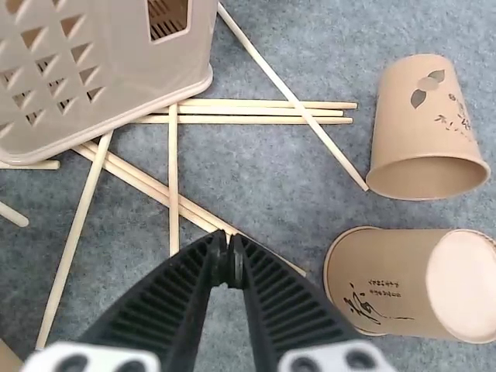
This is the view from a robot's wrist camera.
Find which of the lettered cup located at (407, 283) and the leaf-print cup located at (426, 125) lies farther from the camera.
leaf-print cup
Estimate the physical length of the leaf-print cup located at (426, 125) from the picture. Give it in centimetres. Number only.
10.4
